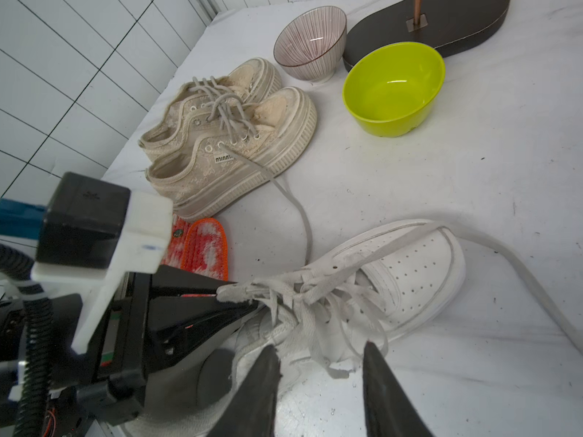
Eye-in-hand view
If this image is rotated 90 degrees clockwise, would the beige sneaker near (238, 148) end up below or above the gripper? above
If the wrist camera were remounted upside down, on which side of the beige sneaker would the gripper show up in its photos, right or left? left
